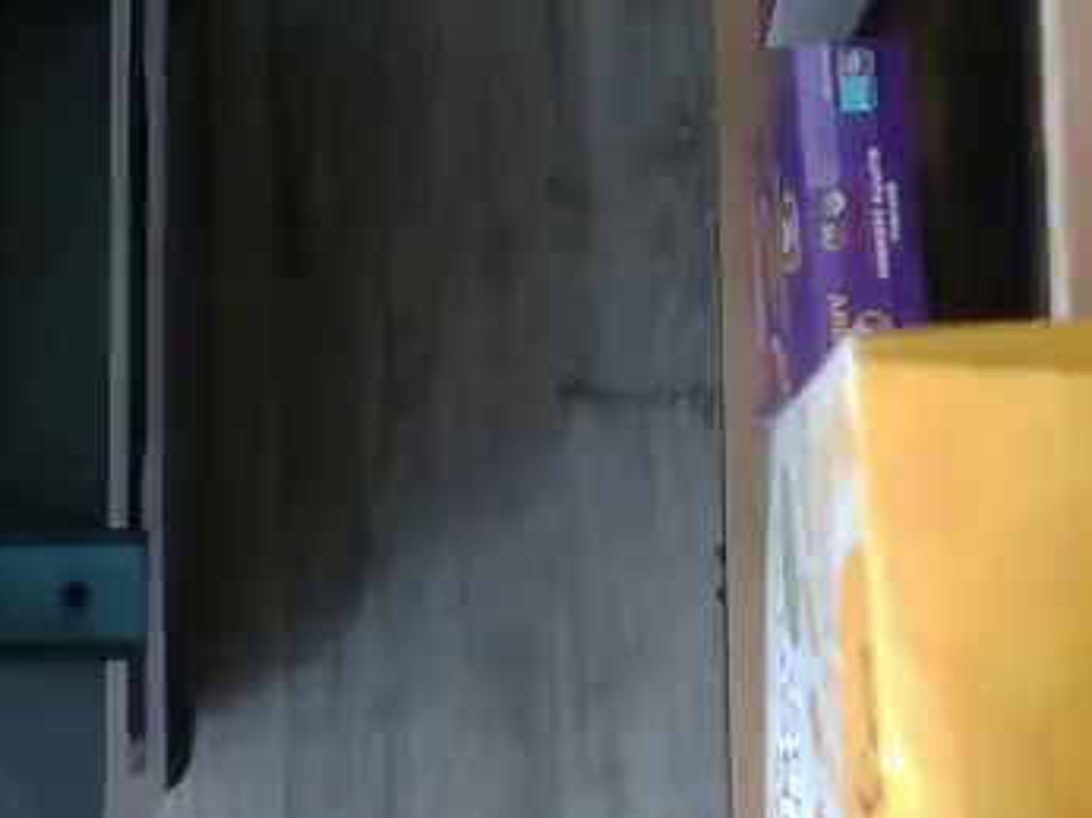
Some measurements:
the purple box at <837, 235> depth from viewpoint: 73 centimetres
